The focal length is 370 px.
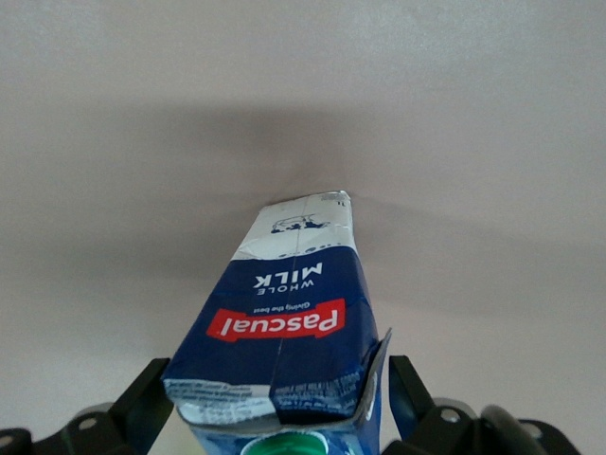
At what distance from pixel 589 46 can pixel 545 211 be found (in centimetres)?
11.4

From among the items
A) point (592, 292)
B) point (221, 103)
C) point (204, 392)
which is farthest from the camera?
point (592, 292)

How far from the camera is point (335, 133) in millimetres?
273

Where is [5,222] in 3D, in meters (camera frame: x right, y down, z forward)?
(-0.276, -0.006, 0.334)

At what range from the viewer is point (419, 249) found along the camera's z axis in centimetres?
30.4

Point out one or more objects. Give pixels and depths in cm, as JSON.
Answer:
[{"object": "carton", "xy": [284, 322], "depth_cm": 14.1}]

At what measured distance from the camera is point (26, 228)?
1.097 feet

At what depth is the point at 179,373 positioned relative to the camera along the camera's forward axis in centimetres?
12.3

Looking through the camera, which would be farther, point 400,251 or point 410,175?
point 400,251

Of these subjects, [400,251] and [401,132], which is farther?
[400,251]

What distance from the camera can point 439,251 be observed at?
0.993 feet

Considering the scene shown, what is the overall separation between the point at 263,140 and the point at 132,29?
120 mm

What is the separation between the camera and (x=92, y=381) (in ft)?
1.33

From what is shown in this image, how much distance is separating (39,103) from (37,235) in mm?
122

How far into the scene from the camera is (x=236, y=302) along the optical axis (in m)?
0.16

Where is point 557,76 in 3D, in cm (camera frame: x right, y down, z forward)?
(16.9, -10.3, 24.4)

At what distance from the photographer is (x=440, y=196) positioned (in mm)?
284

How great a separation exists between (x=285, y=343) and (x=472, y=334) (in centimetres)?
26.3
